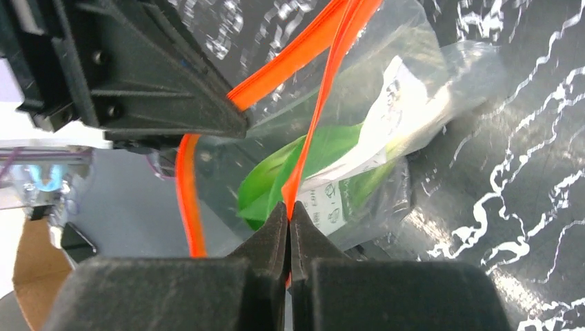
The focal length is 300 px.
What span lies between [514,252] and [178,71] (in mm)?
356

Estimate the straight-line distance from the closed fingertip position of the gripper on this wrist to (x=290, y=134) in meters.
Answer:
0.300

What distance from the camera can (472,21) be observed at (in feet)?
1.054

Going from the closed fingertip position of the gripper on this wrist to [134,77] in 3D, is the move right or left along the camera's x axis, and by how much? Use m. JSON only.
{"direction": "left", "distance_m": 0.081}

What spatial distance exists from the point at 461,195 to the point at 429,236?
2.33 inches

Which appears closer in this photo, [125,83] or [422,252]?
[125,83]

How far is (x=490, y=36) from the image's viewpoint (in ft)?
1.028

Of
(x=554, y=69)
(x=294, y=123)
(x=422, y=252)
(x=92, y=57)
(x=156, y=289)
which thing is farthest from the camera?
(x=294, y=123)

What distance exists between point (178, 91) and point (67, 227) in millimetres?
838

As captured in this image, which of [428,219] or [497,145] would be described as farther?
[428,219]

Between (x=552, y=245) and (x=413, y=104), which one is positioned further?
(x=552, y=245)

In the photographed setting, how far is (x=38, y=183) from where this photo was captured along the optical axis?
0.689m

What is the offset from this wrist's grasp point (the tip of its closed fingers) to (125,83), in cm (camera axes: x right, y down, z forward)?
(-8.6, -6.4, 0.6)

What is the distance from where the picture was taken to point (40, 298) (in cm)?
109.7

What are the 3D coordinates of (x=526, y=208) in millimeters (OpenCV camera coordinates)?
(238, 41, 302)

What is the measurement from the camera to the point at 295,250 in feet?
0.290

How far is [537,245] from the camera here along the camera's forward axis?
298 mm

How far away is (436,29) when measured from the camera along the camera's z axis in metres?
0.339

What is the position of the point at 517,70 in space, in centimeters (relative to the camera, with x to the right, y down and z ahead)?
(23.0, -10.0, 30.2)

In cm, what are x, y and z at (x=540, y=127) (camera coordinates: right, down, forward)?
(24.6, -4.1, 29.4)

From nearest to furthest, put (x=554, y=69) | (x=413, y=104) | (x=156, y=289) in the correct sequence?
(x=156, y=289) < (x=413, y=104) < (x=554, y=69)

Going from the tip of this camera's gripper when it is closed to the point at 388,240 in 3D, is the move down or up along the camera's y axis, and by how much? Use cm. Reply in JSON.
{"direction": "down", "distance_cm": 7.1}

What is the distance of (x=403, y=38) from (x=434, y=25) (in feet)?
0.571

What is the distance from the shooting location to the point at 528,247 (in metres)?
0.301

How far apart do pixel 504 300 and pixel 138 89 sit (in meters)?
0.388

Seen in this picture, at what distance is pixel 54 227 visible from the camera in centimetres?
81.2

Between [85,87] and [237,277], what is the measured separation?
154 millimetres
